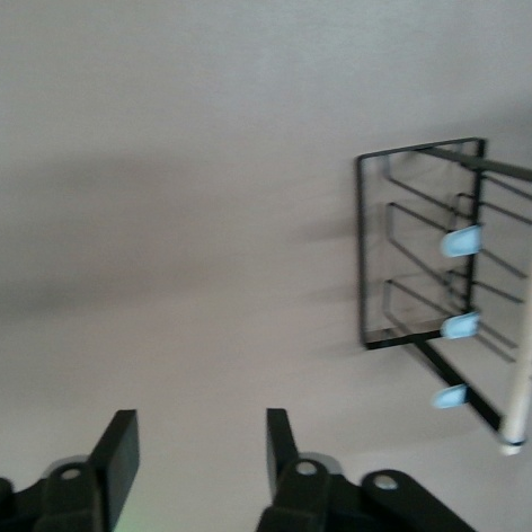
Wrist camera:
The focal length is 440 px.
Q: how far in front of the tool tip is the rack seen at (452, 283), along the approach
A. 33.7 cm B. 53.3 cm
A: A
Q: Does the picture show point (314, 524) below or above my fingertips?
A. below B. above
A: A
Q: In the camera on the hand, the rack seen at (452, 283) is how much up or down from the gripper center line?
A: 1.3 cm up
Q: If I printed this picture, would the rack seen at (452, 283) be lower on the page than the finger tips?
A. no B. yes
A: A
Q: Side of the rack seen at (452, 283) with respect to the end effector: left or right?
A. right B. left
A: A
